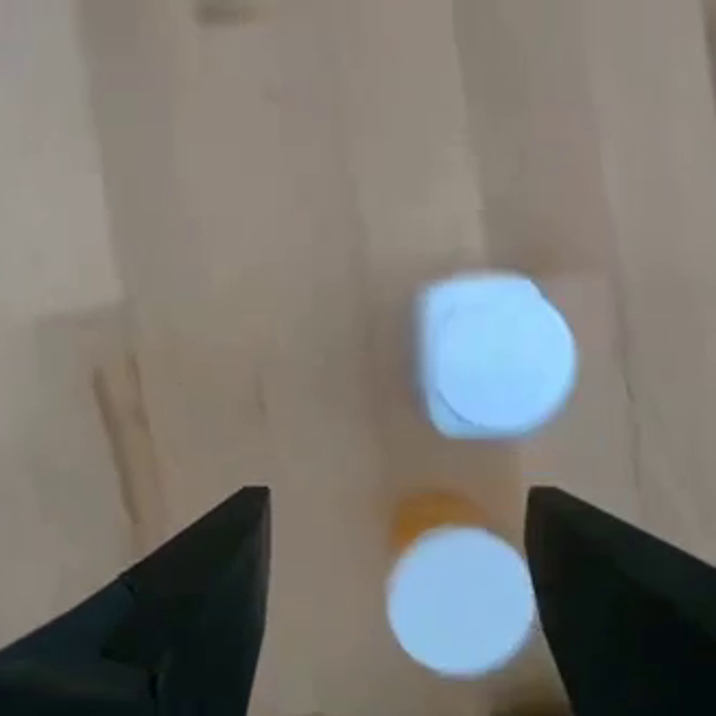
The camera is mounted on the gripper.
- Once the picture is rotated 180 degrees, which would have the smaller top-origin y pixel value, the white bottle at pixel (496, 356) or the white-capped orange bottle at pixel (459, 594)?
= the white-capped orange bottle
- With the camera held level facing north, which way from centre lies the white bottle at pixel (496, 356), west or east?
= east
